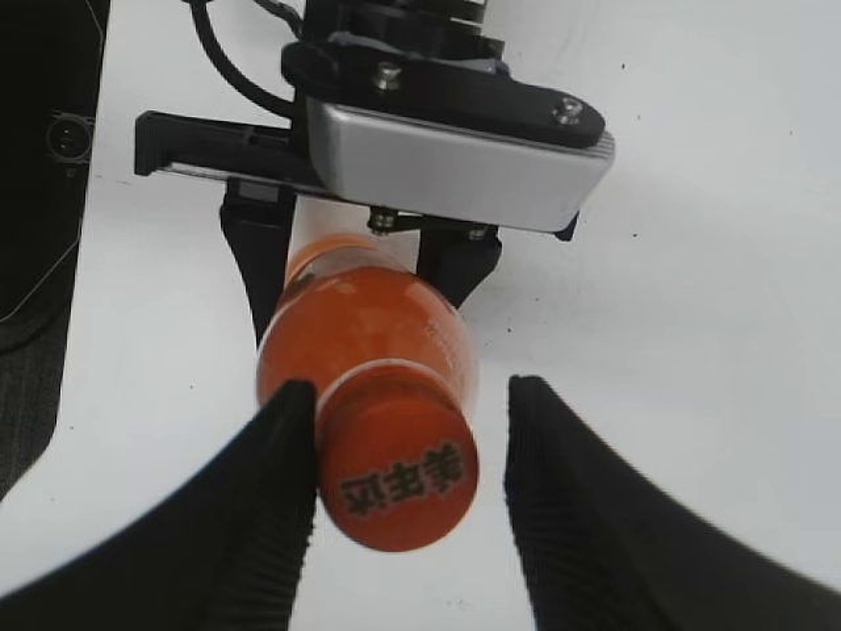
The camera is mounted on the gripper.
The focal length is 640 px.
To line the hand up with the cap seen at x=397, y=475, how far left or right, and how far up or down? The move is 0.004 metres left and 0.002 metres down.
